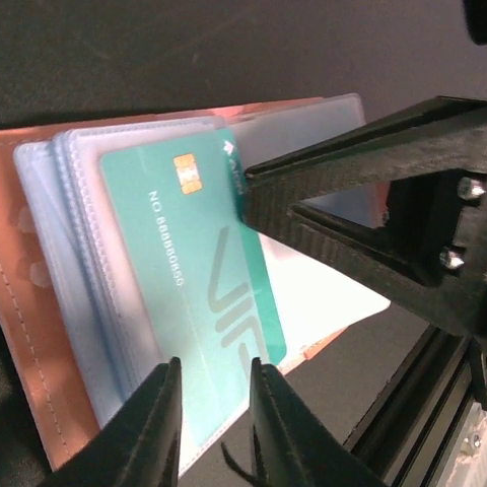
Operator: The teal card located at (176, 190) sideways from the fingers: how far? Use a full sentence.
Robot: I need to move sideways to line up with the teal card, and the move is 1.2 cm to the left.
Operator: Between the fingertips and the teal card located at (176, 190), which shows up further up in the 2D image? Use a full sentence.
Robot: In the 2D image, the teal card located at (176, 190) appears further up.
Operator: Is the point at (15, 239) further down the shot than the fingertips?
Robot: No.
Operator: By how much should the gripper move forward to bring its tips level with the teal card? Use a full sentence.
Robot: The teal card lies ahead of the gripper tips, along the gripper axis, by 3.6 cm.
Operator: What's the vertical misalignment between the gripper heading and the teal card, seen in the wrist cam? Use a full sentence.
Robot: The up/down move of the end effector in its own frame that lines it up with the teal card is 3.7 cm up.
